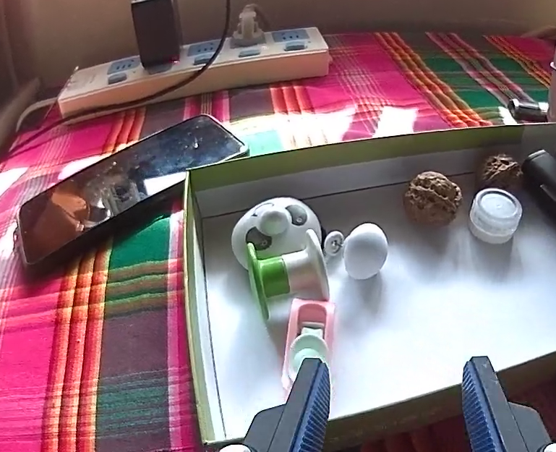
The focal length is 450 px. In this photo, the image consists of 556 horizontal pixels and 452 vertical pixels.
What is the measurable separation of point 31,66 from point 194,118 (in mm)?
355

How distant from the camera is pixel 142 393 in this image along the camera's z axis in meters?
0.180

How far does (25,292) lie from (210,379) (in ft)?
0.463

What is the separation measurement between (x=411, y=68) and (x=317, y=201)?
22.3cm

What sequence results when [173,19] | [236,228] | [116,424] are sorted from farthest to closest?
[173,19]
[236,228]
[116,424]

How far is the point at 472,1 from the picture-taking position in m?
0.480

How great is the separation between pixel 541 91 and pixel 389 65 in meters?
0.151

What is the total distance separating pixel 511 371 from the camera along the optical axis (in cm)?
13.2

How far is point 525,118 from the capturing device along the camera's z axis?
314 millimetres

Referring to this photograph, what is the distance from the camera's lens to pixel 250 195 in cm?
24.5

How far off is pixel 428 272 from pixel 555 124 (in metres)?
0.138

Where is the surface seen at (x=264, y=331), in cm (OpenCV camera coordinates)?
(-0.7, 4.6, 19.3)

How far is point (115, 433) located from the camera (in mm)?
167

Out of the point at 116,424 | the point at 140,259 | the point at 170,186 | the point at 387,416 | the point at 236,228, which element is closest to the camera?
the point at 387,416

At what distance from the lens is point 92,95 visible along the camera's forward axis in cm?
36.7

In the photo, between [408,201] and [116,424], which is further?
[408,201]

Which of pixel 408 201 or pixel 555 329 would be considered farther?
pixel 408 201

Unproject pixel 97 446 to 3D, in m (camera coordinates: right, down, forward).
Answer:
(-0.083, 0.089, 0.164)

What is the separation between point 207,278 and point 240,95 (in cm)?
20.0

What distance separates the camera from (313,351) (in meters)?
0.158

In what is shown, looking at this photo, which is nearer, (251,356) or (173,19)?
(251,356)

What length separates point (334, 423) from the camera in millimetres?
127

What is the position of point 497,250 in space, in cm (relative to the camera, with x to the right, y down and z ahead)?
(11.4, 1.2, 21.3)
